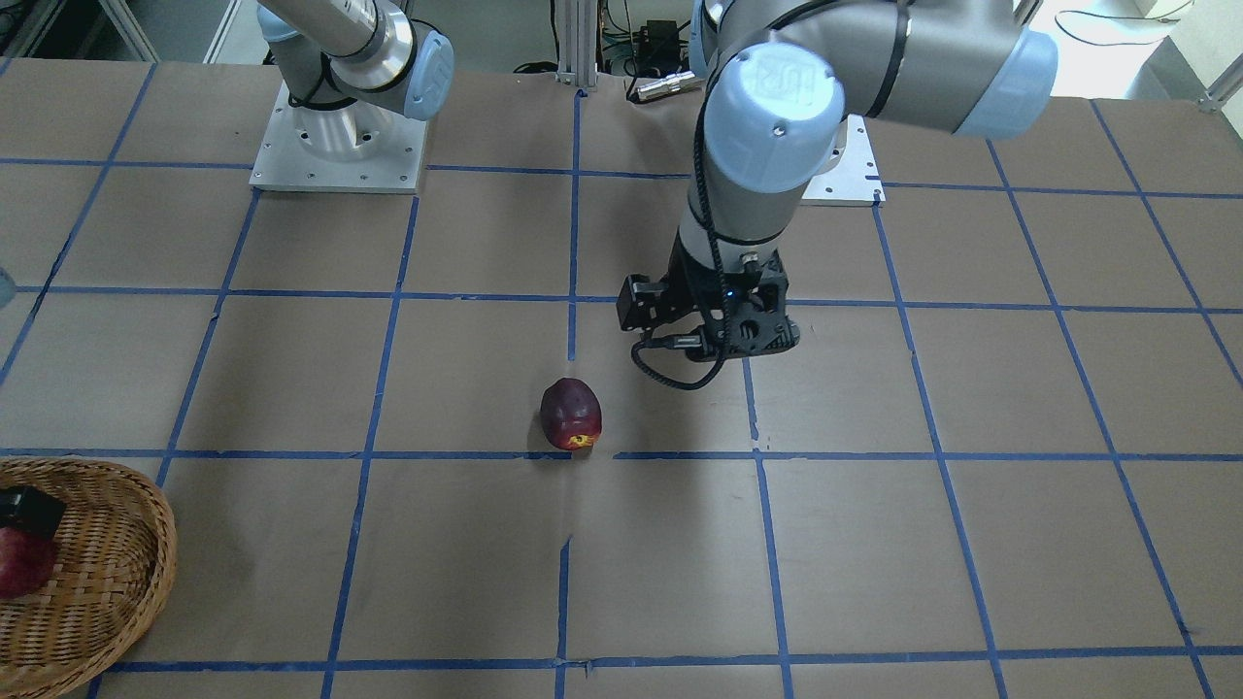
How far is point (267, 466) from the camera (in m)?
0.83
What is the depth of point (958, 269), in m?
1.03
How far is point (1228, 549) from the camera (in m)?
0.83
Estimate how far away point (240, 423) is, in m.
0.86
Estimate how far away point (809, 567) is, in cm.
79.9
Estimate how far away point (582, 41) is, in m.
1.11
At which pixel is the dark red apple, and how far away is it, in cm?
(570, 410), 80.5 cm
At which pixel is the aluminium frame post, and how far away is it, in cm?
(576, 19), 109.0 cm
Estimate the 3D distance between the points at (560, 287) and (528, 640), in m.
0.47
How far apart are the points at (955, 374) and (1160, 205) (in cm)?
52.8
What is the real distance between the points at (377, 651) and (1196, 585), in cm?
95.4
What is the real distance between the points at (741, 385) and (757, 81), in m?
0.57
